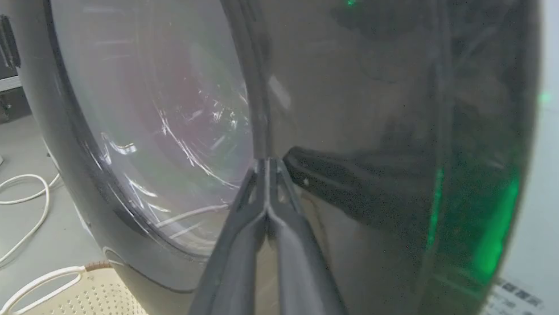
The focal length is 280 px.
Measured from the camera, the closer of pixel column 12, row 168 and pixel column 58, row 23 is pixel column 58, row 23.
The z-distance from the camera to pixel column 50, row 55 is two hundred eighty-four millimetres.
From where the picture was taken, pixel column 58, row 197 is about six hundred eighty-six millimetres away.
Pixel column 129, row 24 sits two hundred fifty-one millimetres from the camera.
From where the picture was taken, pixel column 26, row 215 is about six hundred twenty-nine millimetres away.
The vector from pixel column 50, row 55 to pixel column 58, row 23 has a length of forty millimetres.
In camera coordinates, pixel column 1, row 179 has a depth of six hundred ninety-six millimetres.
